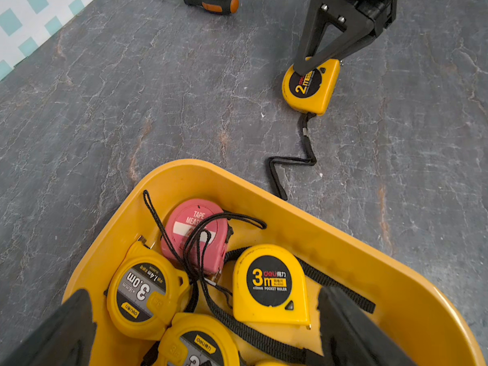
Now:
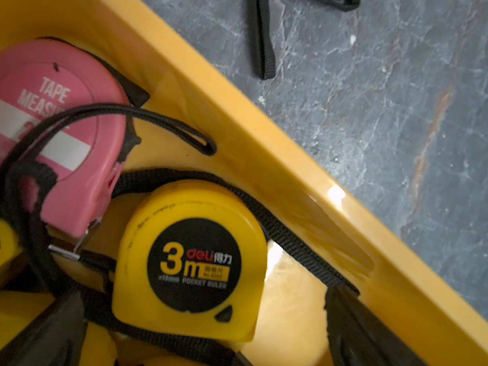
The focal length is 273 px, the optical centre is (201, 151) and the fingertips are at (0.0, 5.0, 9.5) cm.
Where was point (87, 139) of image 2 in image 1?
[213, 230]
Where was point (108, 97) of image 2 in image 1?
[219, 212]
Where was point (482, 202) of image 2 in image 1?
[435, 241]
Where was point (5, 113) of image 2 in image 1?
[181, 227]
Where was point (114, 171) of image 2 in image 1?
[225, 245]
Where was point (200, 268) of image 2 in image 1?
[272, 280]
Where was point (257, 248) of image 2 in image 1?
[297, 267]
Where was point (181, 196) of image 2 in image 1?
[256, 247]
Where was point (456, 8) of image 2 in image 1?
[367, 151]
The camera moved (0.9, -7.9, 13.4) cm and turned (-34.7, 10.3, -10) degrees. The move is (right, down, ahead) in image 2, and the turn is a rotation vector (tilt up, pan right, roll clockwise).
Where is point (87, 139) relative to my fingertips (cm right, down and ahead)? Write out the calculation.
Match in image 1: (213, 230)
Lens distortion: small, but non-square pixels can throw off triangulation
Depth by eye ~ 9.5 cm
Right of the camera = (x - centre x) * depth / focal length = (87 - 201) * 9.5 / 273 = -4.0 cm
Down from the camera = (y - centre y) * depth / focal length = (139 - 151) * 9.5 / 273 = -0.4 cm
Offset = (right, down, depth) - fingertips = (-4.0, -0.4, 9.5) - (0.0, 5.0, 9.5) = (-4.0, -5.4, 0.0) cm
Is that point where the fingertips would close? no
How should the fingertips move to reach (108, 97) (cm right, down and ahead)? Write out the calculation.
Match in image 1: (219, 212)
Lens distortion: small
Corrected for the turn = (219, 212) rotated by (34.7, -10.3, 10) degrees = (172, 38)
Parallax in x = 172 - 108 = 64 px
Pixels from centre = 172 - 201 = -29 px
Depth = (focal length * move right - pixels from centre * move ahead) / parallax = (273 * 0.9 - (-29) * 13.4) / 64 = (245.7 - (-388.6)) / 64 = 634.3 / 64 = 9.9 cm
Right of the camera ~ -3.4 cm
Down from the camera ~ -1.8 cm
Offset = (right, down, depth) - fingertips = (-3.4, -1.8, 9.9) - (0.0, 5.0, 9.5) = (-3.4, -6.8, 0.4) cm
Is that point where the fingertips would close? no
